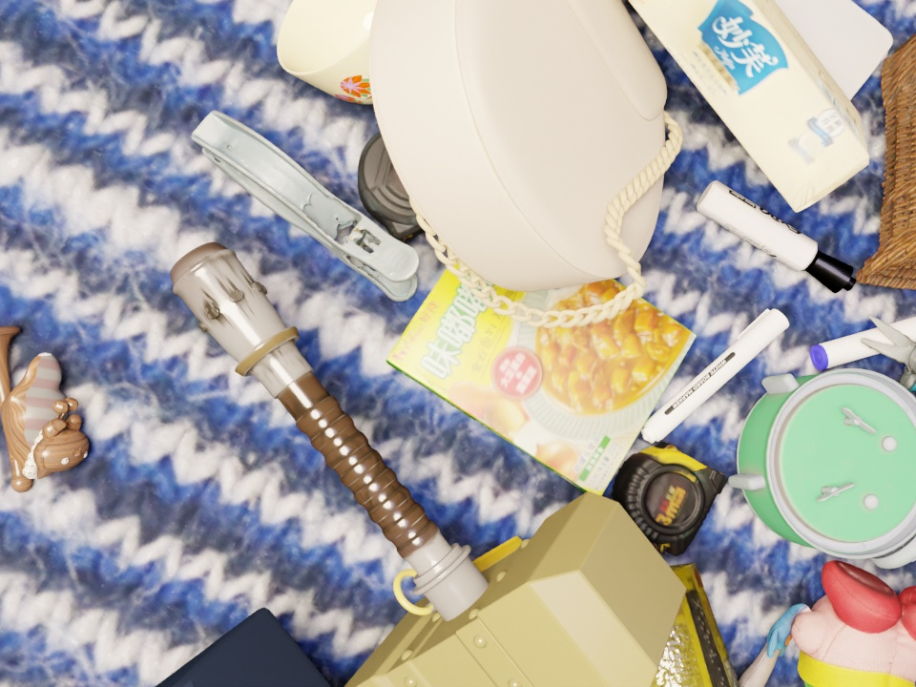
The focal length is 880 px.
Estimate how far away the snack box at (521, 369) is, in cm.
58.8
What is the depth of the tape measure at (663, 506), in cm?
58.7
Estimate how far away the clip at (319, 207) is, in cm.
56.6
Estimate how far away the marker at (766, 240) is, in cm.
62.5
